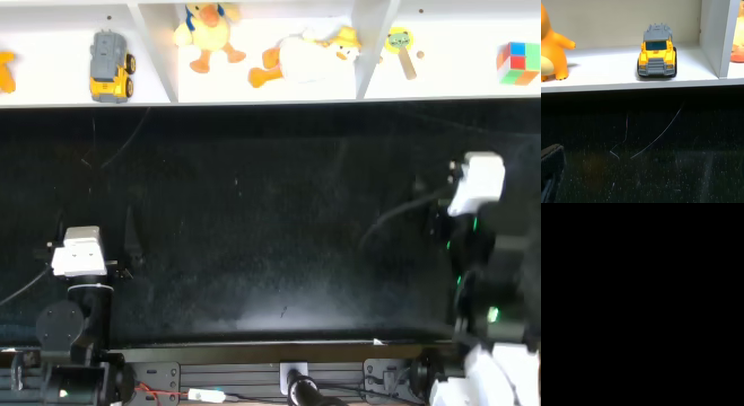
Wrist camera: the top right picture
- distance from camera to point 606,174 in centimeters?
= 26.9
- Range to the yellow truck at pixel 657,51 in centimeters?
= 27.9
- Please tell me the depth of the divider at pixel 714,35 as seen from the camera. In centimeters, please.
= 30.3
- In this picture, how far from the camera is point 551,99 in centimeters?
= 46.5
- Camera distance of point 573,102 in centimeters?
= 44.5
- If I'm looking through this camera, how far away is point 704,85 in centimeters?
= 28.9
